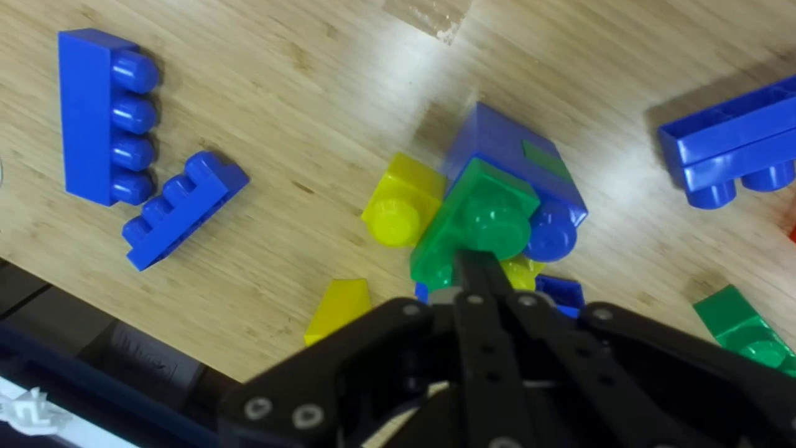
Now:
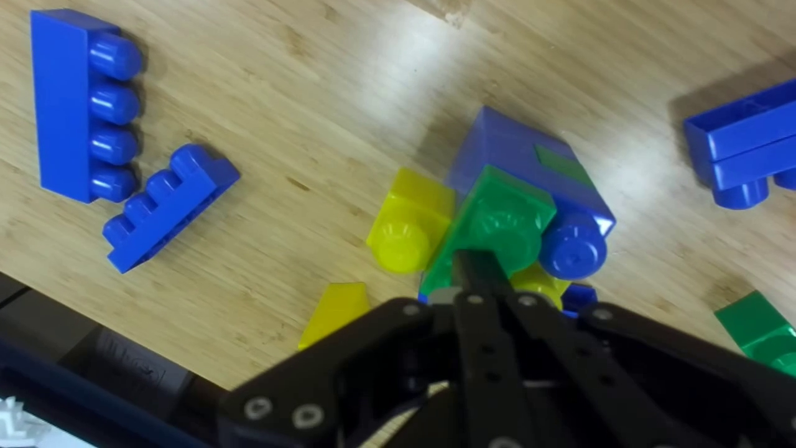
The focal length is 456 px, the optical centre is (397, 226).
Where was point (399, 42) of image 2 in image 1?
[395, 56]
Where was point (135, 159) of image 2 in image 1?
[152, 165]
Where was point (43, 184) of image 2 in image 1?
[68, 189]
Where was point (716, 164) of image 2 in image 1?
[687, 168]
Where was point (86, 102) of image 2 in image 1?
[108, 114]
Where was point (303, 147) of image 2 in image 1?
[308, 153]
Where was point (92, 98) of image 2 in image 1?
[114, 110]
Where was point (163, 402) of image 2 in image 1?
[175, 395]
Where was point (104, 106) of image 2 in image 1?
[124, 117]
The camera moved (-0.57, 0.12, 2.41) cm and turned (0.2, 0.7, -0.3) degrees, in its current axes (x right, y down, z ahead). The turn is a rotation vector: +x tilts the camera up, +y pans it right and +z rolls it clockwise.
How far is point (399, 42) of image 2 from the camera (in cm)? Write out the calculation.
Same point in image 1: (395, 56)
Lens distortion: small
Without the rotation = (395, 56) rotated by (-0.2, -0.7, 0.3) degrees = (390, 58)
Shift in y = 58 - 42 = 16 px
Pixels from centre = 58 - 226 = -168 px
Depth = (focal length * move down - pixels from centre * move ahead) / shift = (456 * 0.12 - (-168) * 2.41) / 16 = (54.72 - (-404.88)) / 16 = 459.6 / 16 = 28.7 cm
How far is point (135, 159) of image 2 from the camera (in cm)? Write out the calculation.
Same point in image 1: (152, 165)
Lens distortion: small
Without the rotation = (152, 165) rotated by (-0.2, -0.7, 0.3) degrees = (145, 165)
Shift in x = 145 - 135 = 10 px
Pixels from centre = 145 - 397 = -252 px
Depth = (focal length * move right - pixels from centre * move ahead) / shift = (456 * (-0.57) - (-252) * 2.41) / 10 = (-259.92 - (-607.32)) / 10 = 347.4 / 10 = 34.7 cm
